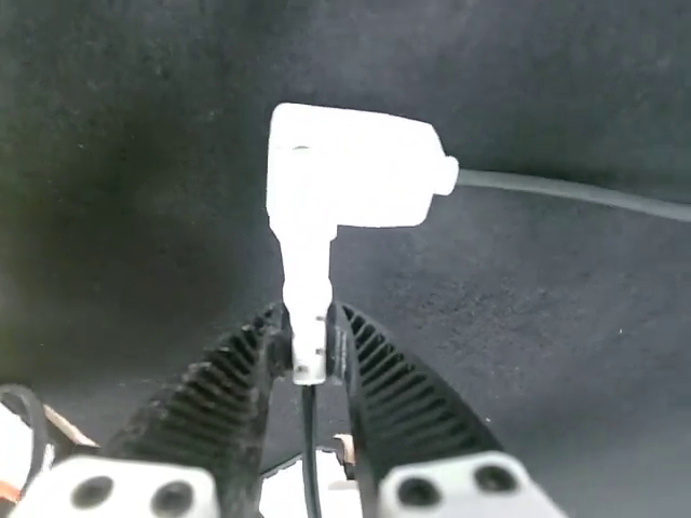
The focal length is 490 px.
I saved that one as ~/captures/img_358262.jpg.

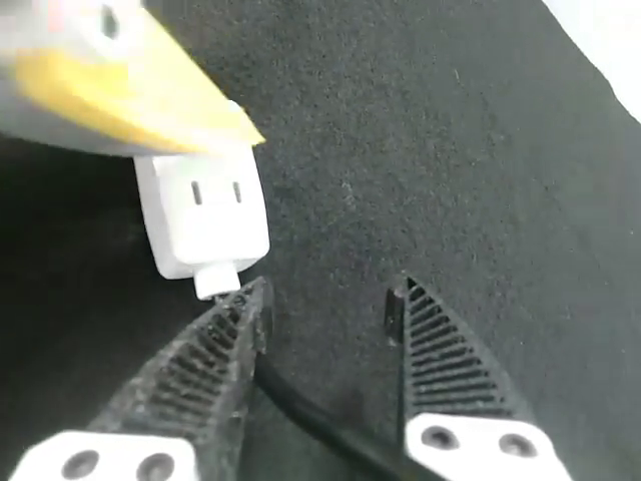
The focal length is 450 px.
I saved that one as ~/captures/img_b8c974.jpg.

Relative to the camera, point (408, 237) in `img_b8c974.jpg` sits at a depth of 187 millimetres.
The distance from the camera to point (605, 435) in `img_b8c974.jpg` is 214 millimetres.
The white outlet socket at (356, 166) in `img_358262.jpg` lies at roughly 131 millimetres from the camera.
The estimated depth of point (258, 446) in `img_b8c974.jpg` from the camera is 129 millimetres.
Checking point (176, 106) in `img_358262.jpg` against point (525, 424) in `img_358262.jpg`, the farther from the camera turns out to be point (525, 424) in `img_358262.jpg`.
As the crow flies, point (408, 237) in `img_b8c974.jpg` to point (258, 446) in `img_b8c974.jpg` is 98 millimetres.
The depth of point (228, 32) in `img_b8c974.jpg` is 173 millimetres.
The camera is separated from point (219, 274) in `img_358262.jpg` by 186 millimetres.
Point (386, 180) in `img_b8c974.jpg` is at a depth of 191 millimetres.
